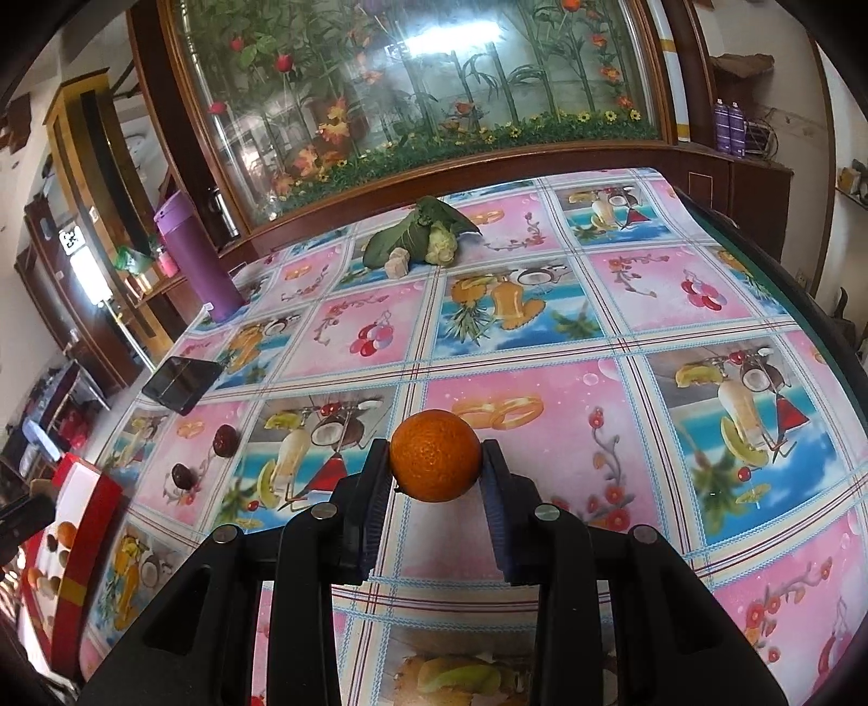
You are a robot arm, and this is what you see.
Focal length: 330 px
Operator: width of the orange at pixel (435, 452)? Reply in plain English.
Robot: Somewhere near 3.1 cm.
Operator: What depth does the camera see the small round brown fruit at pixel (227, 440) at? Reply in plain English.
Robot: Depth: 22.0 cm.
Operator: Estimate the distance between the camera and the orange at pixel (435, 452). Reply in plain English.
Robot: Estimated at 10.4 cm.
